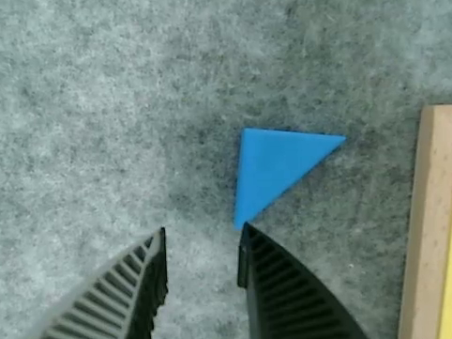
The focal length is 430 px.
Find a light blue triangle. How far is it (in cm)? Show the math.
Location: (275, 168)
Edges: (244, 127), (292, 184)
Size in the image = √((292 − 244)² + (184 − 127)²) = 75 px
Physical size ≈ 2.3 cm
Depth = focal length × physical size / size in the image = 430 × 2.3 / 75 = 13.2 cm
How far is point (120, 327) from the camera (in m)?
0.089
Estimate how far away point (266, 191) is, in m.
0.131
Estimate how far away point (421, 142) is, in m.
0.138
